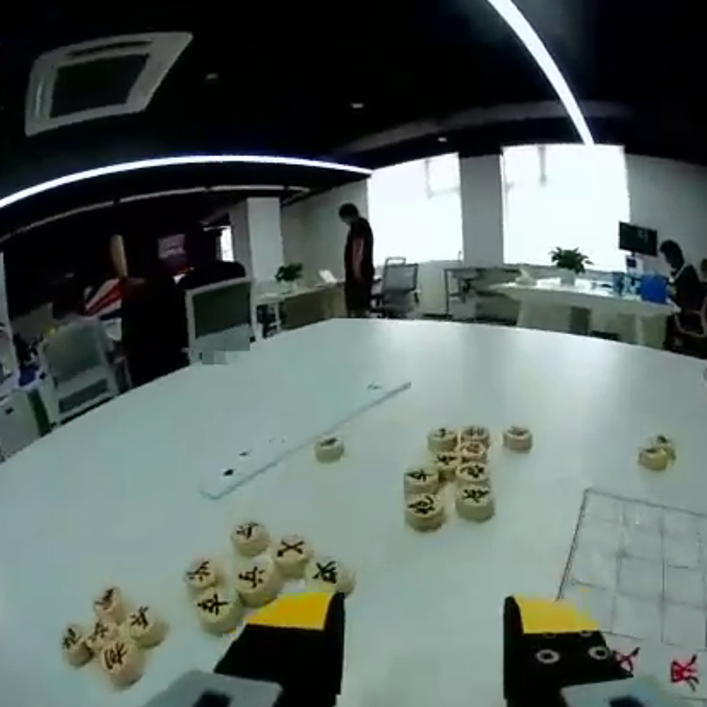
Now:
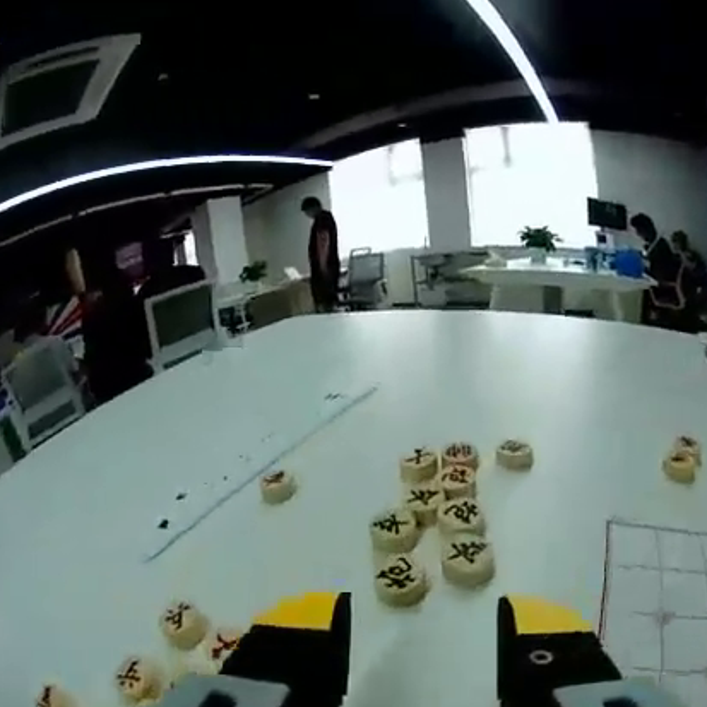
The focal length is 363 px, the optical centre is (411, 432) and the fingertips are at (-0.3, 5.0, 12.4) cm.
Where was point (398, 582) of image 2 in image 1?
[422, 510]
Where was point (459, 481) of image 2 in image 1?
[473, 451]
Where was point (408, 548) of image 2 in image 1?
[431, 492]
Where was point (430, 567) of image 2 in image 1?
[447, 505]
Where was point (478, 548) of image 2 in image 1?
[483, 493]
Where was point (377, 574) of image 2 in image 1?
[407, 506]
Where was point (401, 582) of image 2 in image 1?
[425, 510]
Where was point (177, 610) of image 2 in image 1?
[247, 526]
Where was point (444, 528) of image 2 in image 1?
[459, 481]
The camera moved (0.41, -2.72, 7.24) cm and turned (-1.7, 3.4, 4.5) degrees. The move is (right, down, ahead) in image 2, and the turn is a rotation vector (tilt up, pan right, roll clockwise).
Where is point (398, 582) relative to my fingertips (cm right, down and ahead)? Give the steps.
Same point in image 1: (422, 510)
Lens distortion: too large to triangulate
Depth by eye: about 16.3 cm
Right of the camera: about -0.7 cm
Down from the camera: about 7.2 cm
Offset = (right, down, depth) - fingertips = (-0.7, 7.2, 16.3) - (-0.3, 5.0, 12.4) = (-0.4, 2.2, 3.9) cm
If I closed now, would that point be between the fingertips? no
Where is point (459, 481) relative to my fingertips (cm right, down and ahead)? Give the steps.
Same point in image 1: (473, 451)
Lens distortion: small
Without the rotation = (473, 451) rotated by (1.7, -3.4, -4.5) degrees = (452, 436)
Disparity in y = 436 - 481 = -45 px
Pixels from centre = 436 - 432 = 4 px
Depth = (focal length * move down - pixels from centre * move ahead) / disparity = (363 * (-2.72) - 4 * 7.24) / (-45) = (-987.36 - 28.96) / (-45) = -1016.32 / (-45) = 22.6 cm
Right of the camera = (x - centre x) * depth / focal length = (459 - 411) * 22.6 / 363 = 3.0 cm
Down from the camera = (y - centre y) * depth / focal length = (481 - 432) * 22.6 / 363 = 3.1 cm
Offset = (right, down, depth) - fingertips = (3.0, 3.1, 22.6) - (-0.3, 5.0, 12.4) = (3.3, -1.9, 10.2) cm
If I closed now, would that point be between the fingertips? no
